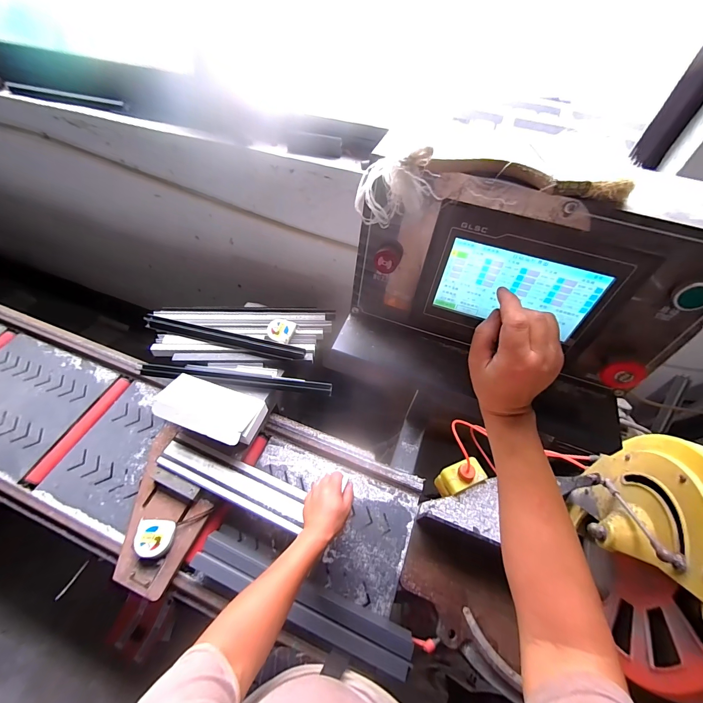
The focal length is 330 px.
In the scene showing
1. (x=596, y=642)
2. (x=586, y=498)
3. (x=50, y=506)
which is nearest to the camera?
(x=596, y=642)

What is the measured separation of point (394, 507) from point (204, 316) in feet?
2.316

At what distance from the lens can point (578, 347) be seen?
374 mm

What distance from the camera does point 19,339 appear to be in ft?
3.295

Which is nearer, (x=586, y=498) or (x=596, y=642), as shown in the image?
(x=596, y=642)

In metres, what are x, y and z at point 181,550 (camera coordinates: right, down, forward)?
(-0.348, 0.408, 0.666)

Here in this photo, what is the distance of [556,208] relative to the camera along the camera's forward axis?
0.985 feet

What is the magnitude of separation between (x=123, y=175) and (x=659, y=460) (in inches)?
61.35

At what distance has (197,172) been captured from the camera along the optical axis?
0.941 metres

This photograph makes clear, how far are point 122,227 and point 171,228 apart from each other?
1.058 feet

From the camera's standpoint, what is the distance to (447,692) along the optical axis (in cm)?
85.9

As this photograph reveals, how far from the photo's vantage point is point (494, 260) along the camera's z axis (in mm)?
345

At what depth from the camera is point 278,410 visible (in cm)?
90.6

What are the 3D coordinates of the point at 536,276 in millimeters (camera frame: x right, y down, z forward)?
(193, -78, 341)

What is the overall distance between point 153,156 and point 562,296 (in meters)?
1.101

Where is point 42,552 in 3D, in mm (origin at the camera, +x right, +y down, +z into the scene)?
(-1135, 736, 1191)

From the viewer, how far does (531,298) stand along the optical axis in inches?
14.12

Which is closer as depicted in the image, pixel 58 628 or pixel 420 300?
pixel 420 300

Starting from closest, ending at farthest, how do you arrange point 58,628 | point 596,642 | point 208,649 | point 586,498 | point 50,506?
point 596,642 → point 208,649 → point 586,498 → point 50,506 → point 58,628

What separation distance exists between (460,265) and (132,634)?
1.608 meters

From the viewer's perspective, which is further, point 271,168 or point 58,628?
point 58,628

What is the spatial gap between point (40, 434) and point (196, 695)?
870 mm

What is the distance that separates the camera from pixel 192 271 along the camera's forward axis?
1.290 metres
